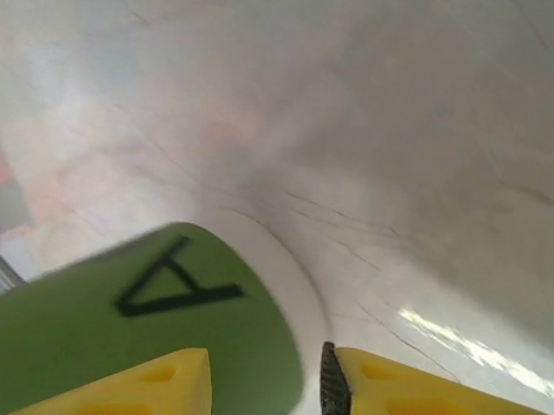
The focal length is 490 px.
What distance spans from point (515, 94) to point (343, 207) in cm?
4.6

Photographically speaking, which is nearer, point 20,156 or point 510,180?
point 510,180

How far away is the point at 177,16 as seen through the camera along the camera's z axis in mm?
123

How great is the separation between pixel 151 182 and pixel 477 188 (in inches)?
4.68

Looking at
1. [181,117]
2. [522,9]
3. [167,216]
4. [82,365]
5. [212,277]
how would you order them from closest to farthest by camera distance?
[522,9], [82,365], [212,277], [181,117], [167,216]

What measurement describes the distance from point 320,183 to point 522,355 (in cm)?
5.3

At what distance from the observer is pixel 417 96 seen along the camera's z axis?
8.6 cm

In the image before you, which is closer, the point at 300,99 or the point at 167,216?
the point at 300,99

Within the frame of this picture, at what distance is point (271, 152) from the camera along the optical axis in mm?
121

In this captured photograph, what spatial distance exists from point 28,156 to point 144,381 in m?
0.233

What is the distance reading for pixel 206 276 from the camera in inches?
4.61

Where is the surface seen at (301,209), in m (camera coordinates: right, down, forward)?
(0.006, 0.001, 0.122)

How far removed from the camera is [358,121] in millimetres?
98

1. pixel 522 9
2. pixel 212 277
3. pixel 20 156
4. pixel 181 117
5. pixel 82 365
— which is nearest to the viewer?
pixel 522 9

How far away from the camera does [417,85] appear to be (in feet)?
0.280

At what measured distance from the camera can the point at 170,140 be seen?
152 mm

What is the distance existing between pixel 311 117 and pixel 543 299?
0.184 ft

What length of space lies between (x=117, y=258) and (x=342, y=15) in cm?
7.9

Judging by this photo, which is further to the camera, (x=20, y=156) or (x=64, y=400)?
(x=20, y=156)

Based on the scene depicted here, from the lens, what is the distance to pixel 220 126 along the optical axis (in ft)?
0.430

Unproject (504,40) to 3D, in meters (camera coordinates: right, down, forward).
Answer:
(0.034, -0.025, 0.072)

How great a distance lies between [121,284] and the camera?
112 millimetres

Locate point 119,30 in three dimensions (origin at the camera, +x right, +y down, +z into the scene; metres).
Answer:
(-0.048, -0.054, 0.145)
